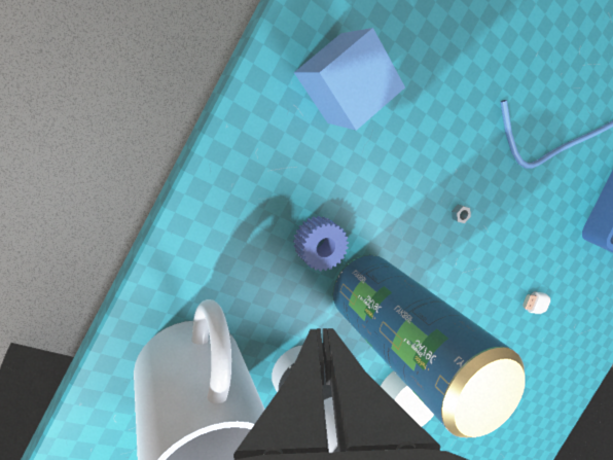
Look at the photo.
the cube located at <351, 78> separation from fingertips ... 14.1cm
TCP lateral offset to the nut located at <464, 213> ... right: 12.6cm
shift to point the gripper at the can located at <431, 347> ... right: 6.0cm, down: 2.6cm
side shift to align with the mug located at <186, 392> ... left: 6.8cm
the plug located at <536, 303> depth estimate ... 41.4cm
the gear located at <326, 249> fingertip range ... 12.0cm
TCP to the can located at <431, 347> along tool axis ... 3.2cm
